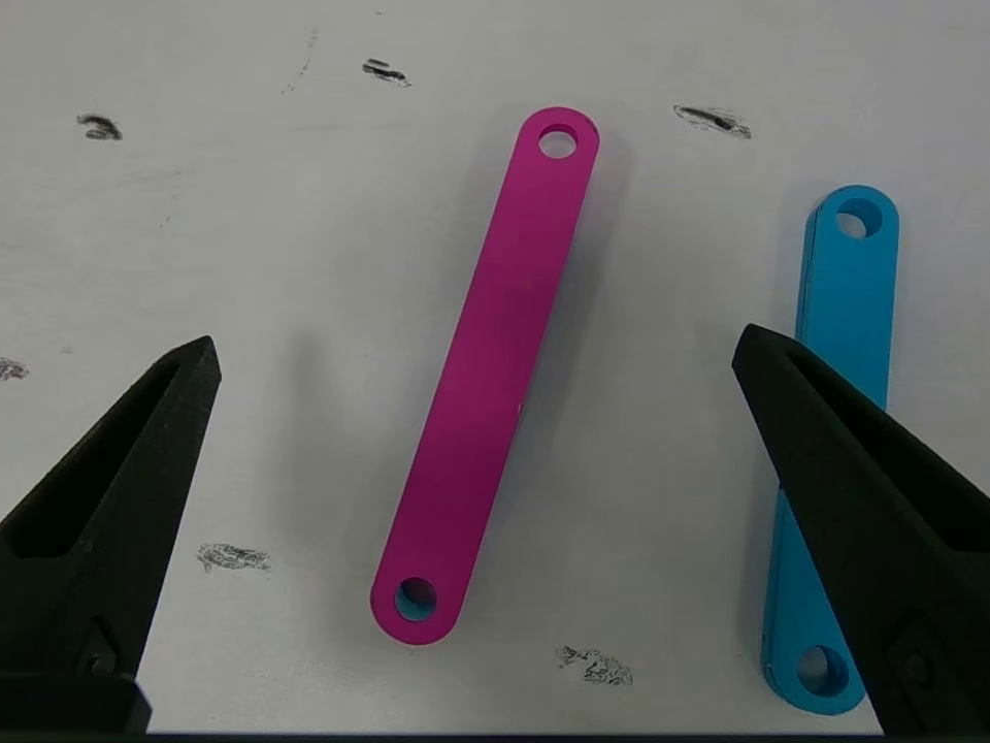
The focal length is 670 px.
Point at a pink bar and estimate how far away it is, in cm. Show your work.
Location: (463, 450)
Endpoints: (402, 641), (572, 111)
Size in pixels = √((572 - 402)² + (641 - 111)²) = 557 px
Real size ≈ 13.0 cm
Depth = focal length × real size / size in pixels = 670 × 13.0 / 557 = 15.6 cm
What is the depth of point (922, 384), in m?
0.15
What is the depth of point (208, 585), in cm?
16.2
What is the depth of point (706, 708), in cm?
14.3
